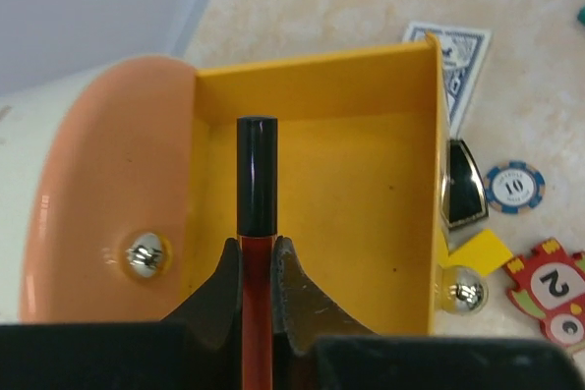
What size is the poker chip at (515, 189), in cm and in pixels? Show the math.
Real size ~ 3.8 cm
Opposite edges: (506, 162), (523, 212)
Size in pixels = sqrt((523 - 506)**2 + (212 - 162)**2) = 53 px
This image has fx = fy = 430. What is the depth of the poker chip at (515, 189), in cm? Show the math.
Depth = focal length * real size / size in pixels = 430 * 3.8 / 53 = 30.8 cm
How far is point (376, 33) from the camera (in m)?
0.386
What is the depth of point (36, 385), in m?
0.031
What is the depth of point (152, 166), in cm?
20.1
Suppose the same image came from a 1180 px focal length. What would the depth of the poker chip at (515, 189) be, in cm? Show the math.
Depth = focal length * real size / size in pixels = 1180 * 3.8 / 53 = 84.6 cm
